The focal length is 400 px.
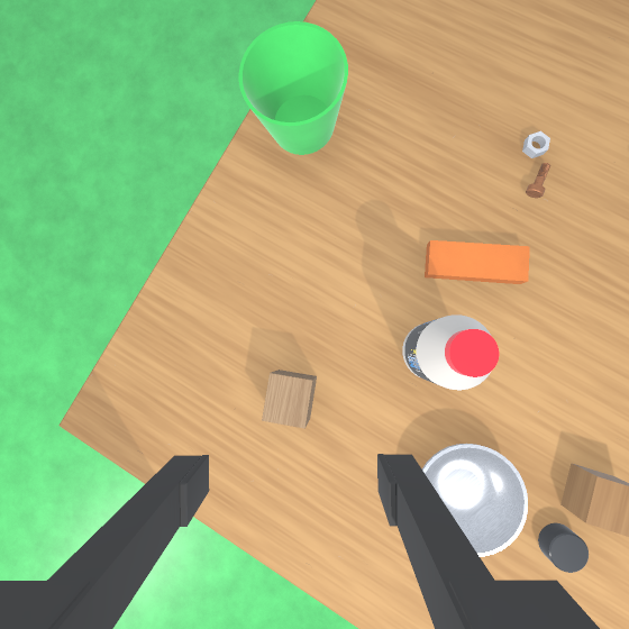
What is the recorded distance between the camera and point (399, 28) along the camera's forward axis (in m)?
0.404

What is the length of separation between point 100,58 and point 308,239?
1.135 metres

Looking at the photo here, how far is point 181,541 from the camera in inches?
39.01

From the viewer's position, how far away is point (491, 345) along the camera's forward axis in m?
0.249

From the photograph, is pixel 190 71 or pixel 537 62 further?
pixel 190 71

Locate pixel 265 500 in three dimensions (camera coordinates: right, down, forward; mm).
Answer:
(-46, 175, 376)

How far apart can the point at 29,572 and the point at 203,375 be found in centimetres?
105.9

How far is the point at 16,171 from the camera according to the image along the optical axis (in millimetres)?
1112

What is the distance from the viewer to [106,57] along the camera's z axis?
1118 mm

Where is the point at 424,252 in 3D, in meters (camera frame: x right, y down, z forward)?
(0.105, -0.060, 0.383)

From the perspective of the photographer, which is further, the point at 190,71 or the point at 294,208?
the point at 190,71

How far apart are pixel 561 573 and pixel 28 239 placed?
131.4cm

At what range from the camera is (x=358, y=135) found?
15.68 inches

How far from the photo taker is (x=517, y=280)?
35.8 cm

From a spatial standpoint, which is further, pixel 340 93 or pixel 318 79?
pixel 318 79

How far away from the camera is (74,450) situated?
1.032 m

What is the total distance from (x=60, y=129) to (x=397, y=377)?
3.997ft
